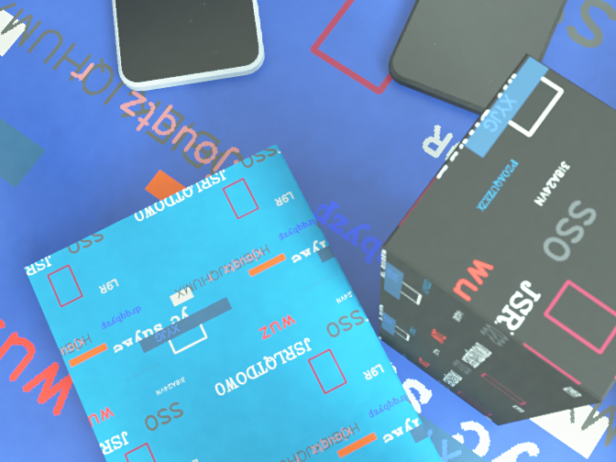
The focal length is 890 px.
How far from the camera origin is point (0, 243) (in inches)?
17.92

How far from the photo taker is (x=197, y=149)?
1.509ft

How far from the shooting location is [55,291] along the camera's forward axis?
0.416m

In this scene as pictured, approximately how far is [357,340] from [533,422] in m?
0.094

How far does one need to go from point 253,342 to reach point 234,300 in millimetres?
21

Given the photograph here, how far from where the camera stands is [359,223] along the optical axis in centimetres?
44.4

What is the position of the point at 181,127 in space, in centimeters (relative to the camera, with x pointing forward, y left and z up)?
(46.3, 6.5, 5.4)

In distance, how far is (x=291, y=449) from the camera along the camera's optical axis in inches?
15.37

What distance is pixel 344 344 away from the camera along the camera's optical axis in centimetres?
40.0

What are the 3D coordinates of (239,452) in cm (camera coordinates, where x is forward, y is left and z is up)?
(39.2, 3.0, -9.7)

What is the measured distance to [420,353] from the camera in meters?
0.375

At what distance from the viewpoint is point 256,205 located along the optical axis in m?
0.419

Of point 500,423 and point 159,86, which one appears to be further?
point 159,86

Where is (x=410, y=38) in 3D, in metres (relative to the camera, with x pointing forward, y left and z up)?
(0.458, -0.053, 0.100)

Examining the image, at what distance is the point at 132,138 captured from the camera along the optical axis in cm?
46.4

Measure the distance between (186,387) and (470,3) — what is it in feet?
0.794

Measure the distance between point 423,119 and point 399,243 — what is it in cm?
22.8

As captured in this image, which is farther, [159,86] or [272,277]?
[159,86]

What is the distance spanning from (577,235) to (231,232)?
0.211 metres

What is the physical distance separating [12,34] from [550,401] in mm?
353
